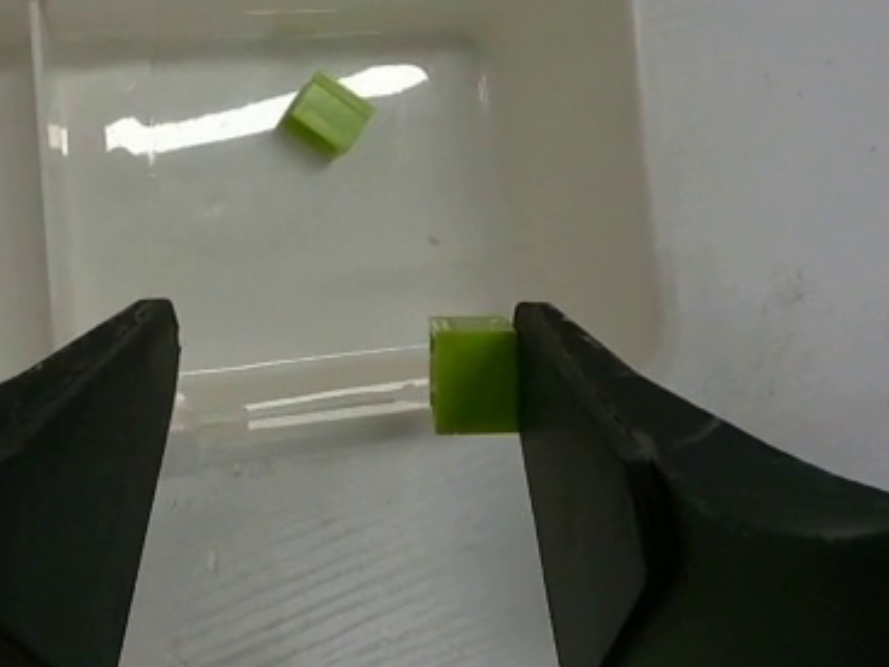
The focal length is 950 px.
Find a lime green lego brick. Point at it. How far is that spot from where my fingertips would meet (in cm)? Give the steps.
Where the fingertips would meet: pixel (357, 322), depth ~ 14.9 cm
Lime green lego brick: pixel (472, 349), depth ~ 14.7 cm
Ahead = object depth - fingertip depth = 14.7 - 14.9 = -0.2 cm
Right of the fingertips ~ 1.8 cm
Down from the fingertips ~ 0.4 cm
Straight-line distance = sqrt(ahead**2 + right**2 + down**2) = sqrt((-0.2)**2 + 1.8**2 + 0.4**2) = 1.9 cm
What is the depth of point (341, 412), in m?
0.231
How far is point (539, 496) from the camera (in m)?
0.128
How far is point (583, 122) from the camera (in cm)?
21.1
